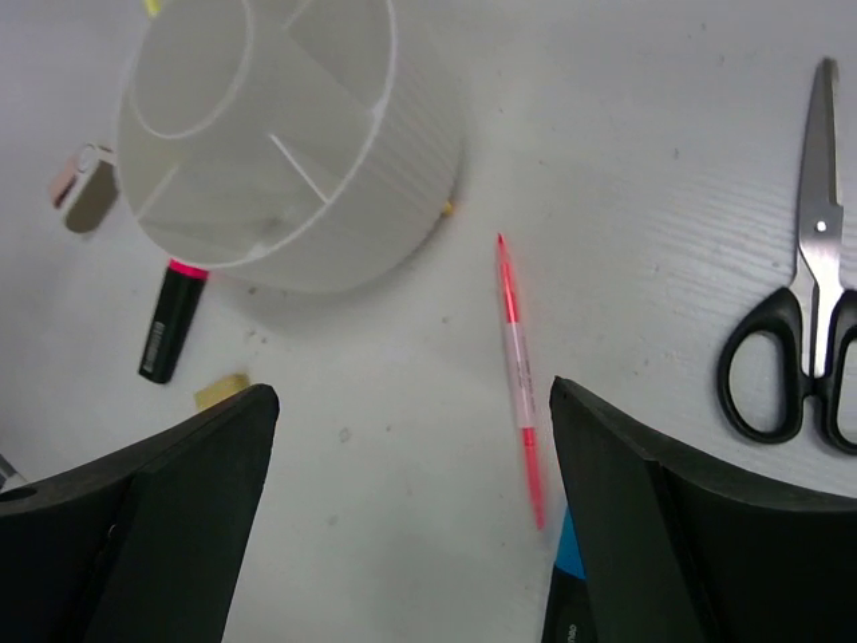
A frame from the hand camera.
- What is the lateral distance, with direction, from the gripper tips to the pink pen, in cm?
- 5 cm to the right, roughly.
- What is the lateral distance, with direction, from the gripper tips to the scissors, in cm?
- 15 cm to the right, roughly.
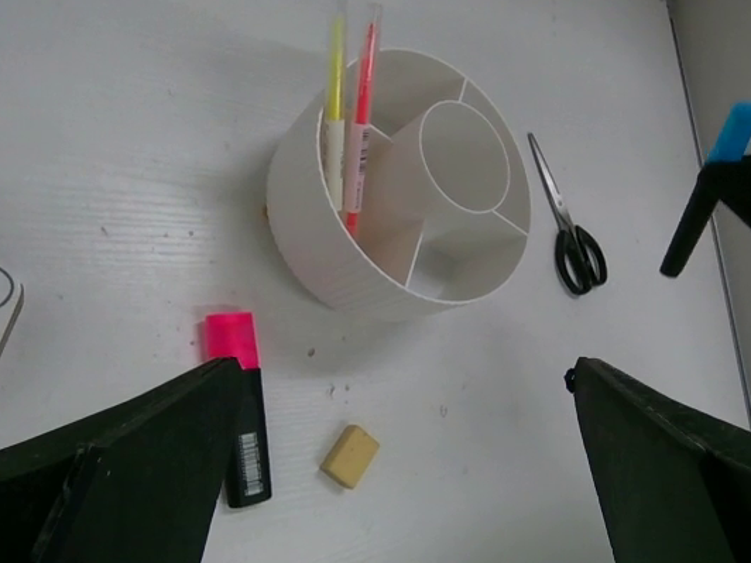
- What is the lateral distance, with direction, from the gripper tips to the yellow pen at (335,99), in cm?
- 4 cm to the left, roughly.
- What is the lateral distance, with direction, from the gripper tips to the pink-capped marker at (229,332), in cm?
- 10 cm to the left, roughly.
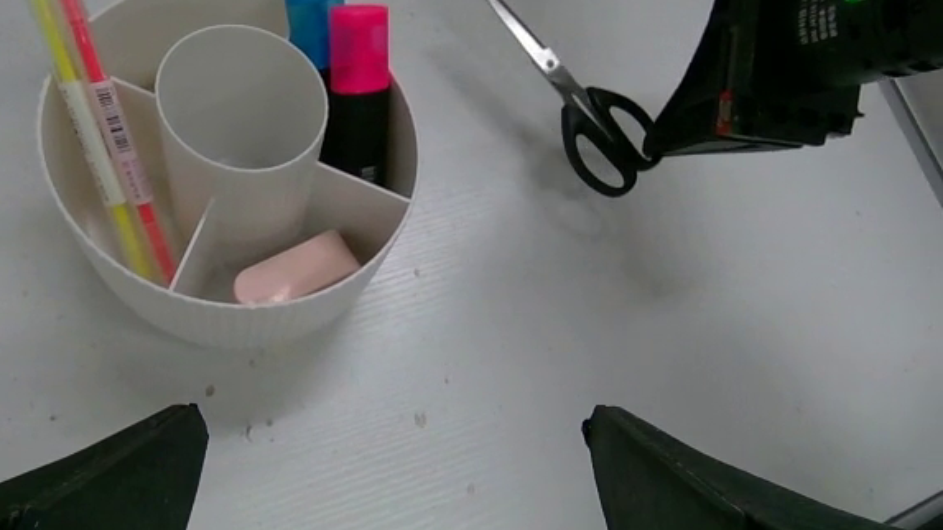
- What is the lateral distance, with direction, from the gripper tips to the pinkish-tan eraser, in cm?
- 4 cm to the left, roughly.
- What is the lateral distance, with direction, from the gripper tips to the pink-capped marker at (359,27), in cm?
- 2 cm to the left, roughly.
